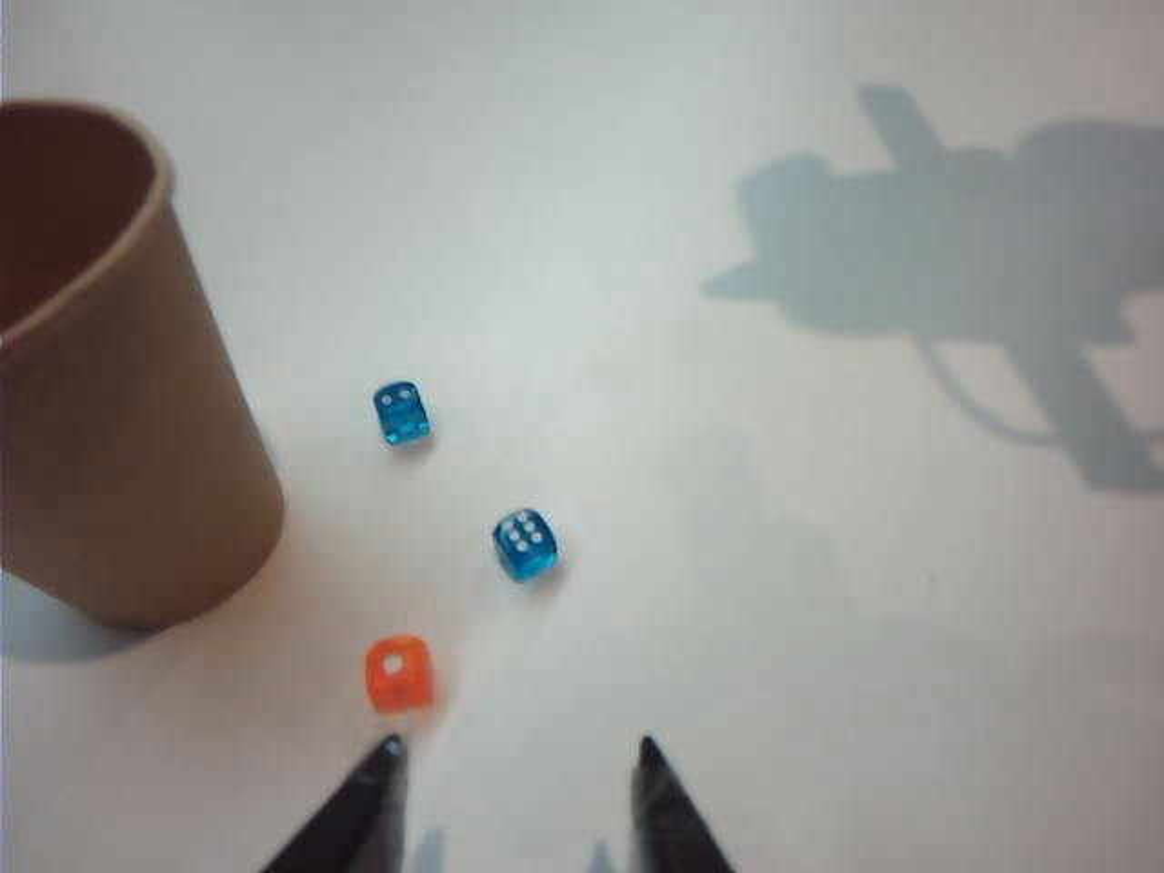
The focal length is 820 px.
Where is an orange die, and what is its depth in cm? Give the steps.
Location: (397, 672)
Edge pixels: (392, 637), (404, 710)
Size in pixels = √((404 - 392)² + (710 - 637)²) = 74 px
True size ≈ 1.5 cm
Depth = focal length × true size / size in pixels = 820 × 1.5 / 74 = 16.6 cm
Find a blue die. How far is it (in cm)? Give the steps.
Location: (522, 537)
Edge pixels: (509, 513), (539, 574)
Size in pixels = √((539 - 509)² + (574 - 513)²) = 68 px
True size ≈ 1.5 cm
Depth = focal length × true size / size in pixels = 820 × 1.5 / 68 = 18.1 cm
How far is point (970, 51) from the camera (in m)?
0.33
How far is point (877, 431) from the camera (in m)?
0.21
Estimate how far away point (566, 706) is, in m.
0.17
